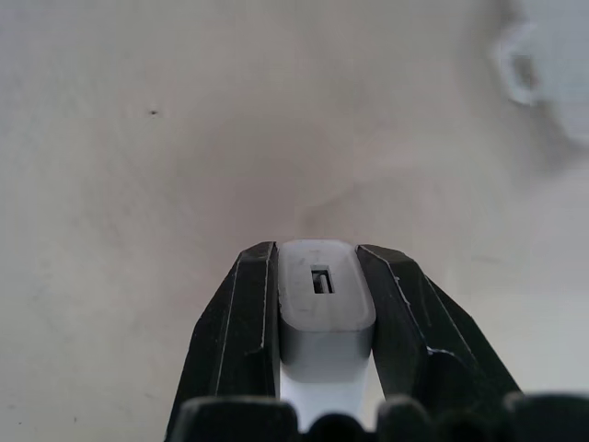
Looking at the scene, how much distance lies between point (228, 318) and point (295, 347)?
1.9 cm

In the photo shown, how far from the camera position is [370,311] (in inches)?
3.16

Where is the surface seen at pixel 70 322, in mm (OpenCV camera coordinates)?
(-69, 32, 113)

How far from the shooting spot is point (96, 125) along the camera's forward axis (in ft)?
0.321

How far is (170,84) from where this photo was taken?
98 millimetres

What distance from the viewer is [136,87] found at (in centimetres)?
9.6

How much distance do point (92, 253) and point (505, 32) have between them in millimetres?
137

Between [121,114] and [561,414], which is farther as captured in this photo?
[121,114]

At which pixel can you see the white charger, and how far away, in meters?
[320, 299], 0.082 meters

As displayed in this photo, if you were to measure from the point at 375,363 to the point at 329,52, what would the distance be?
83 millimetres

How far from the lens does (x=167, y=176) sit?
0.103 metres

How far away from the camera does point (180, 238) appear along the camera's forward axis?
0.108m

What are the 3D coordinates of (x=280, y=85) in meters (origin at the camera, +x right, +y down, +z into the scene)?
(-0.003, -0.038, 0.103)

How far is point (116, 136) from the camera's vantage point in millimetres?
99

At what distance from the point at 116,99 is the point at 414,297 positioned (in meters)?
0.089

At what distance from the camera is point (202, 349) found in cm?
6.2

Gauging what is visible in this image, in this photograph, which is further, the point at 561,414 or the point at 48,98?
the point at 48,98

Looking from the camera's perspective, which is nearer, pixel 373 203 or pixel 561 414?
pixel 561 414
